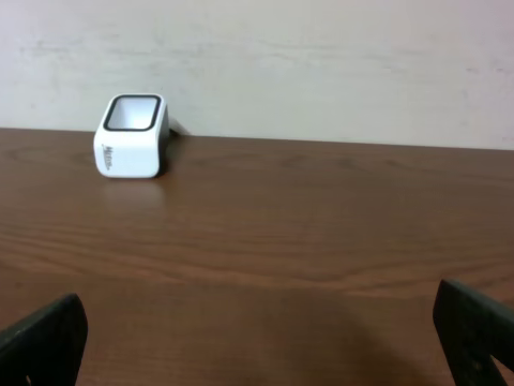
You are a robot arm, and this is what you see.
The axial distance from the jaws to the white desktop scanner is 38 centimeters.
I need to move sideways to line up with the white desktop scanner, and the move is 16 centimeters left.
